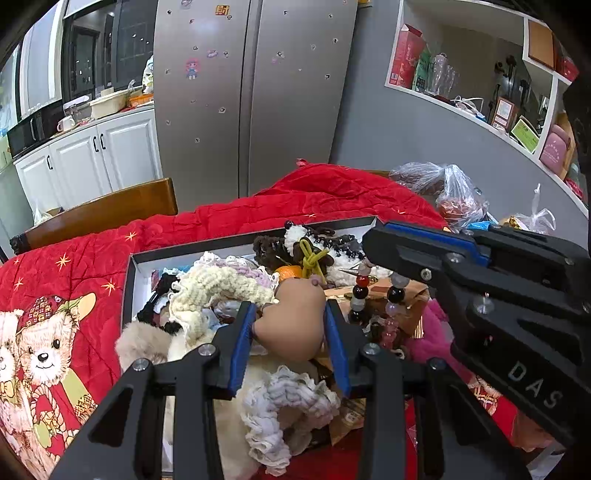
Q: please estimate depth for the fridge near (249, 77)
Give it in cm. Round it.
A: Depth: 76 centimetres.
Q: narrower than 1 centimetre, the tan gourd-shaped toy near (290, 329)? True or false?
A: False
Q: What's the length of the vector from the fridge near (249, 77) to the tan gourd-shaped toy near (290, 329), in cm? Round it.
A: The distance is about 102 centimetres.
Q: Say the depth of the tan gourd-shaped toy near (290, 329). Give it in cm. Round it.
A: Approximately 9 centimetres.
